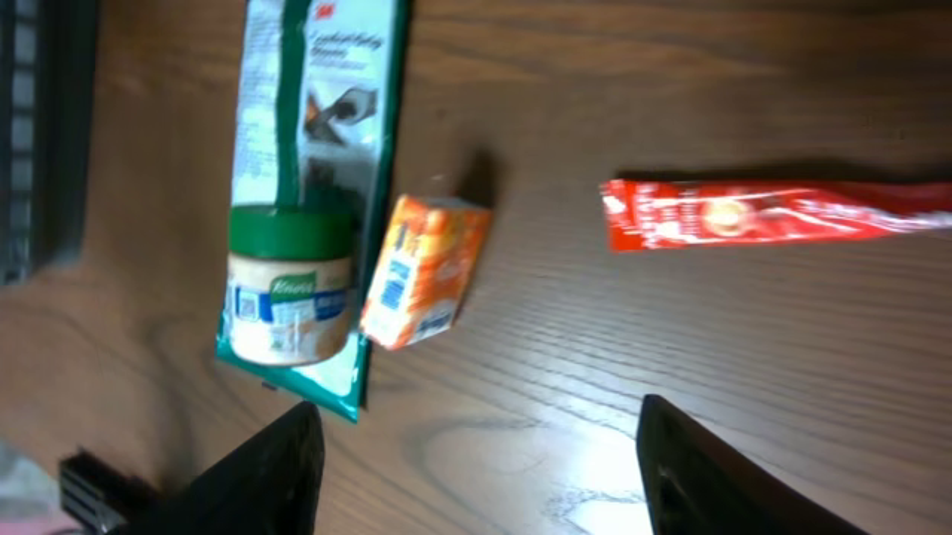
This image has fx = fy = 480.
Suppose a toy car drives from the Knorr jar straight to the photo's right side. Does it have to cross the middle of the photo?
Yes.
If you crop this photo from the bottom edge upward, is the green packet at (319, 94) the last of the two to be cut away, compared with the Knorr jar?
Yes.
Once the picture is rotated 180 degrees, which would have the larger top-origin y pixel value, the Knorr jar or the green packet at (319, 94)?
The green packet.
